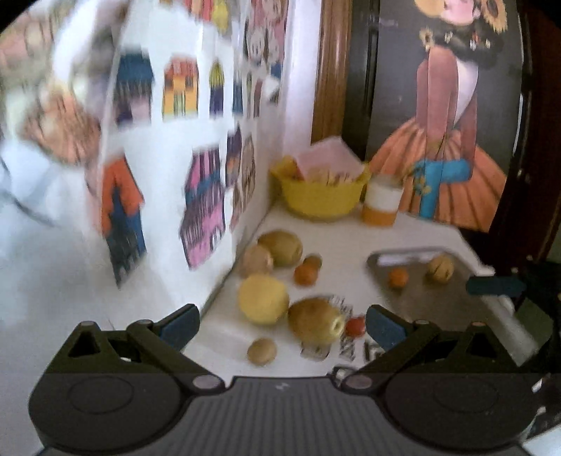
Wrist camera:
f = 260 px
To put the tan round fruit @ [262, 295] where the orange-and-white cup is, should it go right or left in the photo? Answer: right
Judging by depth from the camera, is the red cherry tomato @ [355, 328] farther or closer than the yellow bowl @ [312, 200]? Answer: closer
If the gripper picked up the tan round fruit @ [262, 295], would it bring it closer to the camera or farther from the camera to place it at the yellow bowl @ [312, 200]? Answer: farther
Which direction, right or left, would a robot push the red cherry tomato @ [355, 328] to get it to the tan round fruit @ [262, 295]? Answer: left
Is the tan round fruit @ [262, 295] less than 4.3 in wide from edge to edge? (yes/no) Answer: yes
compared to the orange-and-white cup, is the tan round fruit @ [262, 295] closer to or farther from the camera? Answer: closer
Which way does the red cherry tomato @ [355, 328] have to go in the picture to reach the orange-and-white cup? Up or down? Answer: up
